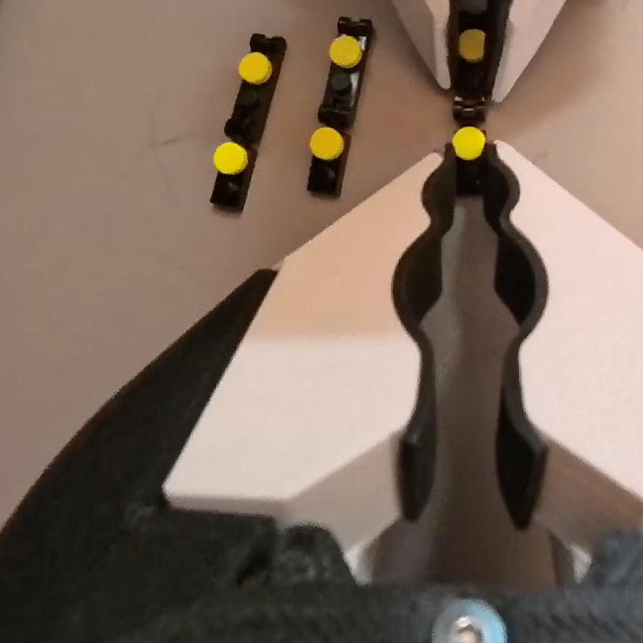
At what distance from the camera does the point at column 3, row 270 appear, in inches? 7.7 inches.
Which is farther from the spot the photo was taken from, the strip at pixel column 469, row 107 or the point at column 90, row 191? The point at column 90, row 191.
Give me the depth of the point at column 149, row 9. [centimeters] 18.0 centimeters.
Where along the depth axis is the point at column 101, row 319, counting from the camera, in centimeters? 18.4 centimeters.
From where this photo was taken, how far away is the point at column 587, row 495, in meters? 0.067 meters.
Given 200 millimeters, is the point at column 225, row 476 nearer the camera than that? Yes.
